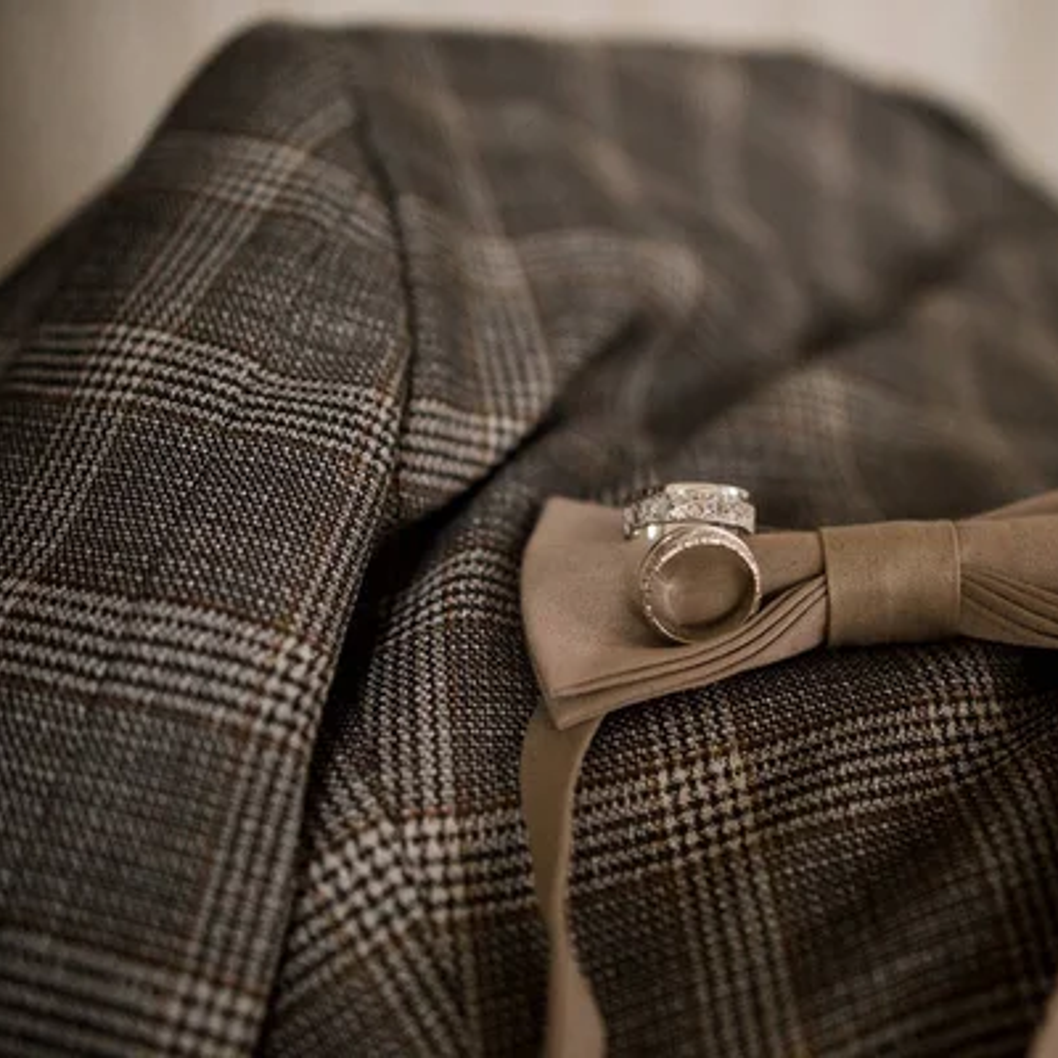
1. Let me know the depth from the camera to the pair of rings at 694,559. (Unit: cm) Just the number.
29
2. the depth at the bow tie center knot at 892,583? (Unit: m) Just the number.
0.30
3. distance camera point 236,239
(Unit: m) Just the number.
0.33
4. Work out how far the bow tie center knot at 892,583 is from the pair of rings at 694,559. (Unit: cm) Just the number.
3
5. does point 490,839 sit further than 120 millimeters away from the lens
yes
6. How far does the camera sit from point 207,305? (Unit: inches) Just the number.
13
